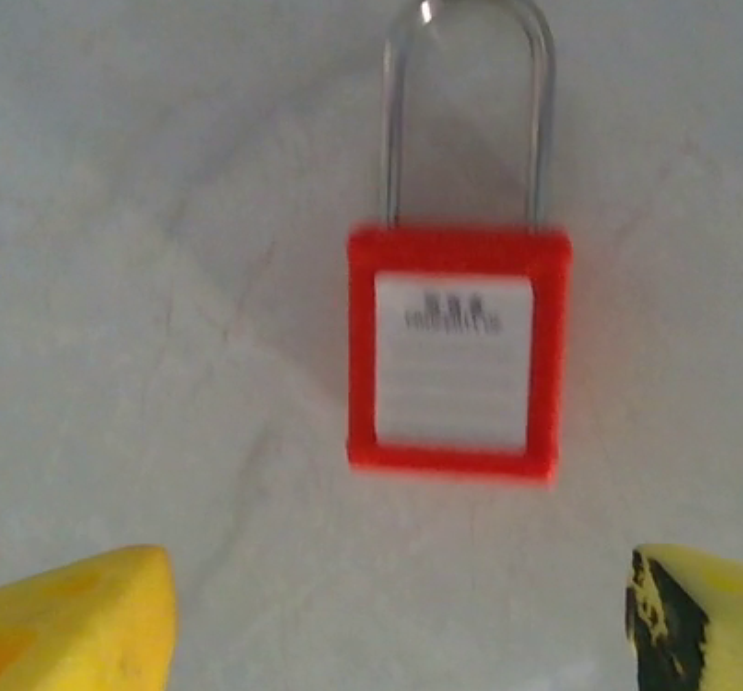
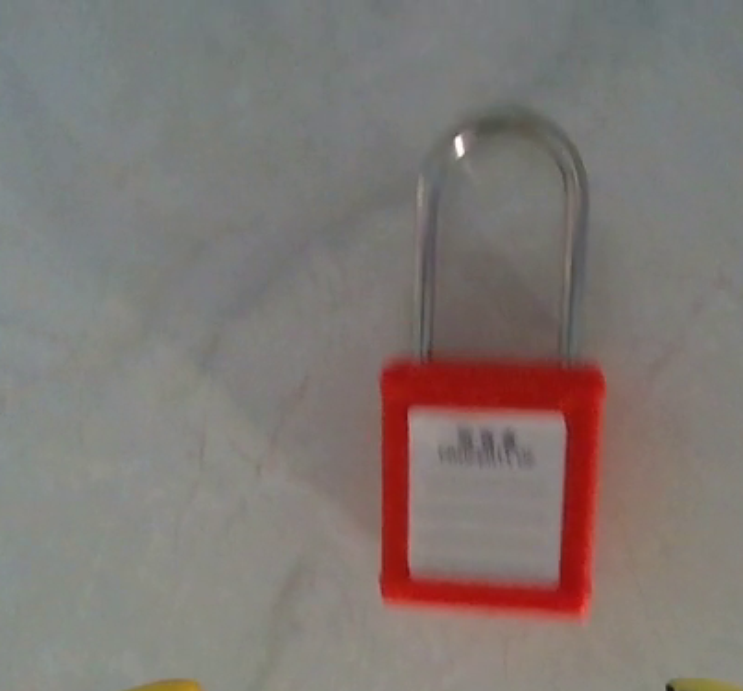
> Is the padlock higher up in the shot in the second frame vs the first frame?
No.
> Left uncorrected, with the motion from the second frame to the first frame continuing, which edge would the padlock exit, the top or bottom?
Top.
